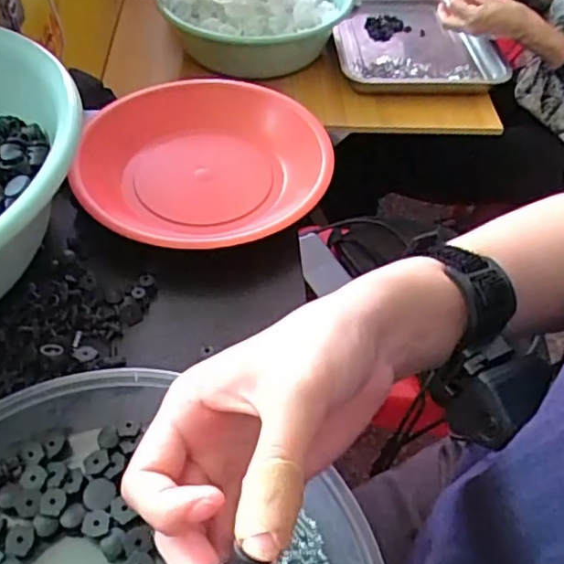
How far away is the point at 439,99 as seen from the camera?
37.11 inches

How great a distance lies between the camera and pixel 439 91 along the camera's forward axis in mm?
952

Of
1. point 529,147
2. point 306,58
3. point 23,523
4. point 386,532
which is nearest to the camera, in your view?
point 23,523

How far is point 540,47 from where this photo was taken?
974mm

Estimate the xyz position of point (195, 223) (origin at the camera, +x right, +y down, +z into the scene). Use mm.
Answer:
(-64, -43, 446)

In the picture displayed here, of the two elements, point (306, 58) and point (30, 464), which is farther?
point (306, 58)

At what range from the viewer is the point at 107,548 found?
29.1 cm

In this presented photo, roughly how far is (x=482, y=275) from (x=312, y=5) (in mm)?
788

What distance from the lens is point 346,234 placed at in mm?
840

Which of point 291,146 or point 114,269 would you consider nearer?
point 114,269

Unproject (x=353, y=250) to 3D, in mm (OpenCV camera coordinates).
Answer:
(95, -42, 822)

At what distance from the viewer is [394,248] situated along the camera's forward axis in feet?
2.855

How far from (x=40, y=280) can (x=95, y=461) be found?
0.141 m

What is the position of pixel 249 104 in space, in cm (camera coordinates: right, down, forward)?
(-2.8, -15.2, 51.5)

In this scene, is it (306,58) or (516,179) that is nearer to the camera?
(306,58)

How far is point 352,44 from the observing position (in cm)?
104.8

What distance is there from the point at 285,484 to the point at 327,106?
78.6 cm

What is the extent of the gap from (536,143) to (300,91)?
443 millimetres

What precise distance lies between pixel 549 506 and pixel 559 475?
0.57 inches

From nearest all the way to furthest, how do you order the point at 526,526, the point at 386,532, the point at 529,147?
the point at 526,526 < the point at 386,532 < the point at 529,147

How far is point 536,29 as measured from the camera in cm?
96.5

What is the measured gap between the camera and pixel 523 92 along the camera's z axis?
1.150 m

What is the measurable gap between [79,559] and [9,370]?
118mm
